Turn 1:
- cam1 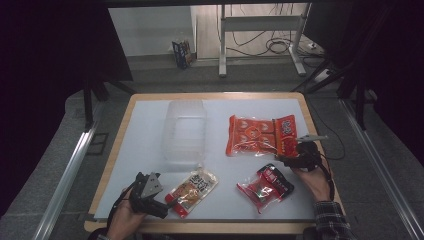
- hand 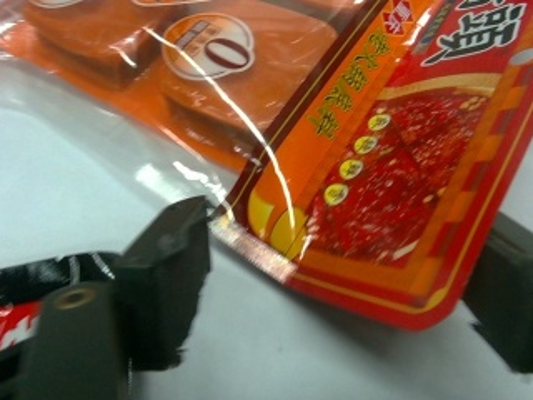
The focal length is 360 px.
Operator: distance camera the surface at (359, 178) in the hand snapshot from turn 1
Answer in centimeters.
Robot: 12.3 cm
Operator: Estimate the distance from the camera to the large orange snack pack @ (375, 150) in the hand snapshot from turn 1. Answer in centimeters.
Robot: 12.6 cm
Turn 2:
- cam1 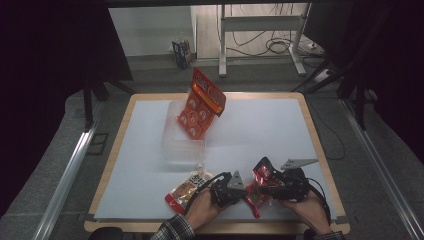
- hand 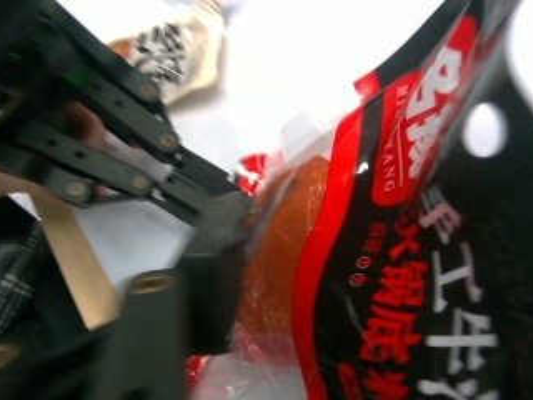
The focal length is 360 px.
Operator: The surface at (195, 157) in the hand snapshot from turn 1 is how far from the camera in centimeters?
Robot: 14.6 cm
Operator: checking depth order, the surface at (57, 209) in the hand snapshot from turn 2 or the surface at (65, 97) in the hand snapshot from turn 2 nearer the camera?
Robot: The surface at (65, 97) in the hand snapshot from turn 2
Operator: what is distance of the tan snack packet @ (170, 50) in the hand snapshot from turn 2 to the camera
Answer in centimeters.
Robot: 25.2 cm
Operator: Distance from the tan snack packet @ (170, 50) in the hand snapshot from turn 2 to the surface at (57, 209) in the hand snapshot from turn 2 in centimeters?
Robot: 12.8 cm
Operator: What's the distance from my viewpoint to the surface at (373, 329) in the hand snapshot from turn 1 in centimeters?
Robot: 11.2 cm
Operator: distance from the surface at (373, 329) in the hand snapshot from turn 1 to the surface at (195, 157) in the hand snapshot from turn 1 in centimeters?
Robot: 9.1 cm
